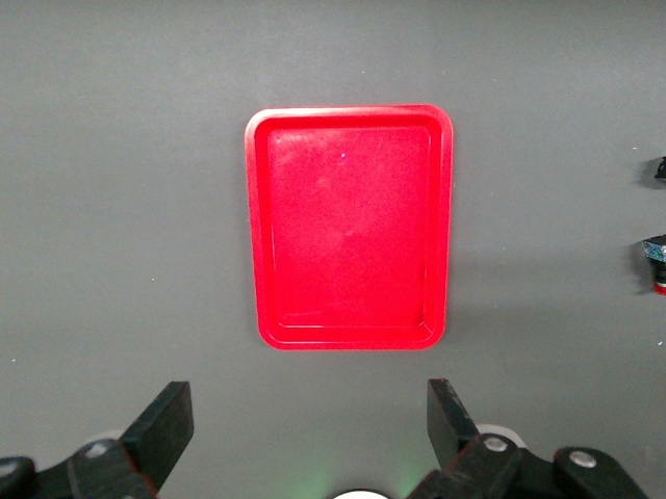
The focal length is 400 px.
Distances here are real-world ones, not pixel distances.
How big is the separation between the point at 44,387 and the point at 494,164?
76.9 cm

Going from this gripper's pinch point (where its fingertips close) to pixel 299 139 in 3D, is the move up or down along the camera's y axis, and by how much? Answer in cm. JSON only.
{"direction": "up", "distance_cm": 21.5}

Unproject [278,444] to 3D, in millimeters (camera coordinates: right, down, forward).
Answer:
(-94, 310, 653)

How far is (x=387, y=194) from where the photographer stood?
0.552 meters

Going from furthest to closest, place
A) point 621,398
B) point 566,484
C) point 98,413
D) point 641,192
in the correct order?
point 98,413 > point 621,398 > point 641,192 > point 566,484

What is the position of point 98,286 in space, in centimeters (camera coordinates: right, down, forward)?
(-35.7, 4.9, 60.1)

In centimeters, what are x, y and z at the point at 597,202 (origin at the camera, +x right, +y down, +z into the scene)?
(35.6, -7.0, 54.4)

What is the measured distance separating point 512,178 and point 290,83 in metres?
0.320

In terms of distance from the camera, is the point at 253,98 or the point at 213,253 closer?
the point at 253,98

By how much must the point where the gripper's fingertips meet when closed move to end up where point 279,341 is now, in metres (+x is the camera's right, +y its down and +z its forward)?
(-0.072, 0.065, 0.421)

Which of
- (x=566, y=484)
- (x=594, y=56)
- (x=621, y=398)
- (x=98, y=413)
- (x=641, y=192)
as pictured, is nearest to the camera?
(x=566, y=484)

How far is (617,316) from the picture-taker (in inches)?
22.84

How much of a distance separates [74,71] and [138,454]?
1.937 feet

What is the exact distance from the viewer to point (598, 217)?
0.548 meters

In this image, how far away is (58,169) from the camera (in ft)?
1.843

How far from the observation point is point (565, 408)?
2.022ft

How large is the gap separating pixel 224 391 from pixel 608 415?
59.7cm

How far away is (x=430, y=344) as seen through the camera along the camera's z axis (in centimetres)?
57.5

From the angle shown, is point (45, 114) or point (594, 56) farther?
point (45, 114)

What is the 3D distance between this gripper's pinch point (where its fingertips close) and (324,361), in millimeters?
462

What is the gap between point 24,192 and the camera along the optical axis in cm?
57.1

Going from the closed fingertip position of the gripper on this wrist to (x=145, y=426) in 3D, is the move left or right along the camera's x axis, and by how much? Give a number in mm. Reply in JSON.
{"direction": "left", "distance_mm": 46}

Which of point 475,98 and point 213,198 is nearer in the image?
point 475,98

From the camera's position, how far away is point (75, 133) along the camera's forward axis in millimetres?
549

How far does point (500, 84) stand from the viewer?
51.4 cm

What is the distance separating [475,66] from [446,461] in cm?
51.4

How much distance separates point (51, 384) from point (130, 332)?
170 mm
